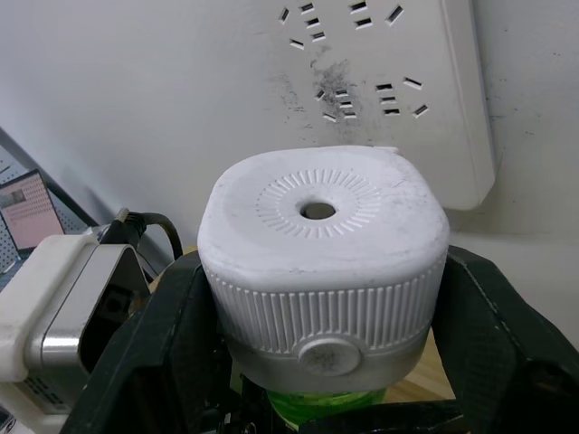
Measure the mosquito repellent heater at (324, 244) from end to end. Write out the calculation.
Physical span ≈ 7.4 cm
Endpoints: (294, 149), (374, 403)
Span in pixels = √((374 - 294)² + (403 - 149)²) = 266 px
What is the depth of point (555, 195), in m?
0.17
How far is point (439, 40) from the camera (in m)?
0.12
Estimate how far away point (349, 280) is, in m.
0.07
